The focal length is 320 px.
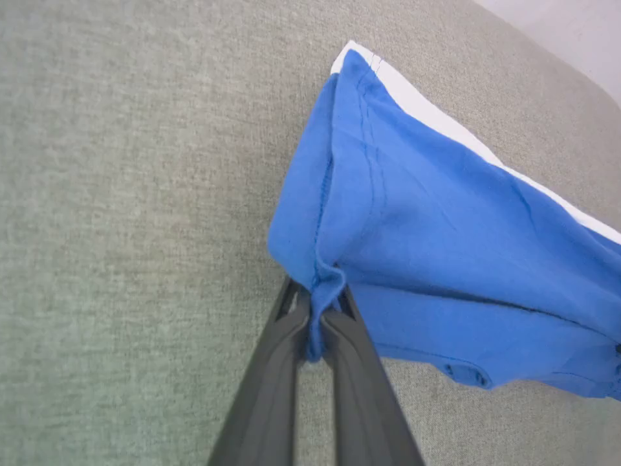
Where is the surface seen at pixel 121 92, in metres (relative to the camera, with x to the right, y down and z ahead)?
(-0.076, -0.056, 0.130)

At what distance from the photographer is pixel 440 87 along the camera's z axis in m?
0.225

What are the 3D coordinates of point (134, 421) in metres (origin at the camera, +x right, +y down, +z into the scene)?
(-0.062, 0.067, 0.117)

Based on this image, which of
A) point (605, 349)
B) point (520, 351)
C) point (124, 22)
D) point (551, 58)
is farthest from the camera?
point (551, 58)

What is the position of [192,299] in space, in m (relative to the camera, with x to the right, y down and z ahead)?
(-0.046, 0.026, 0.128)

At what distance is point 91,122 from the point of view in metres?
0.123

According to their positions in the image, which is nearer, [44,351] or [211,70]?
[44,351]

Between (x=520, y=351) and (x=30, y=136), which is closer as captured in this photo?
(x=30, y=136)

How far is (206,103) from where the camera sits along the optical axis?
144mm

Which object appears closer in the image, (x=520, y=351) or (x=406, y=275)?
(x=406, y=275)

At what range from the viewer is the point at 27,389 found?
105 millimetres

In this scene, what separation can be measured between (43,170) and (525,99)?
1.172 feet

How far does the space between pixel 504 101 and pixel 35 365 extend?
0.341m

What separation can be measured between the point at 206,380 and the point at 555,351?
0.656ft

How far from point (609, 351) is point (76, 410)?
324 millimetres

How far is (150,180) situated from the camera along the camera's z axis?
0.128 m

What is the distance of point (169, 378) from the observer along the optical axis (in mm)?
122

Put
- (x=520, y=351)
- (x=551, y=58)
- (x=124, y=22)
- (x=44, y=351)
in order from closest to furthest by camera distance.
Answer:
(x=44, y=351)
(x=124, y=22)
(x=520, y=351)
(x=551, y=58)

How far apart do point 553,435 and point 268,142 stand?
0.983ft

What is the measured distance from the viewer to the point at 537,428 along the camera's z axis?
226 mm

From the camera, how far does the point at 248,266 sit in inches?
5.44

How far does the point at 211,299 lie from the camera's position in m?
0.131

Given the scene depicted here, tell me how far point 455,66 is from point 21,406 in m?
0.313
